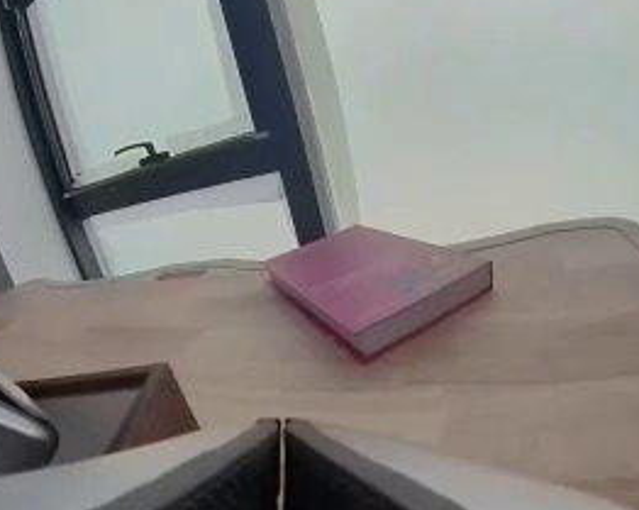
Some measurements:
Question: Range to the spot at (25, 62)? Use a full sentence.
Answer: The camera's distance to the spot at (25, 62) comes out to 36.8 inches.

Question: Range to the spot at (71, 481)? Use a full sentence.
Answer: The camera's distance to the spot at (71, 481) comes out to 2.3 inches.

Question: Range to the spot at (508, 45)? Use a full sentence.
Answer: The camera's distance to the spot at (508, 45) comes out to 26.6 inches.

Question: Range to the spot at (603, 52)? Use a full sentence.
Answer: The camera's distance to the spot at (603, 52) comes out to 24.5 inches.

